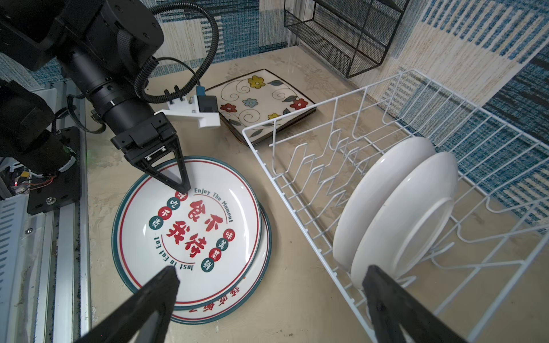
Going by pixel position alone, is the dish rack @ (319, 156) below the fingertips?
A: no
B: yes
A
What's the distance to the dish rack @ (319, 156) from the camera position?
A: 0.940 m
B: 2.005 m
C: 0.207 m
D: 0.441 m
D
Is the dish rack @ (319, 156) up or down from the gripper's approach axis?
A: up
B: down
B
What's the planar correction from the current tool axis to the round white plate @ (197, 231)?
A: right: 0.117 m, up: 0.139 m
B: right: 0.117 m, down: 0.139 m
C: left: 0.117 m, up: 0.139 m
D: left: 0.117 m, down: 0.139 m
D
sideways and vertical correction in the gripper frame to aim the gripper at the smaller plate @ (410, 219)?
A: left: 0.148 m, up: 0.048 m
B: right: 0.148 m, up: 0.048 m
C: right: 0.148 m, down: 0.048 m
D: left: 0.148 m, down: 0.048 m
C
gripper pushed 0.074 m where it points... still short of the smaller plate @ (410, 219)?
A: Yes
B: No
A
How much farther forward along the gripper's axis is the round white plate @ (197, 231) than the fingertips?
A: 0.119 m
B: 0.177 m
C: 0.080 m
B
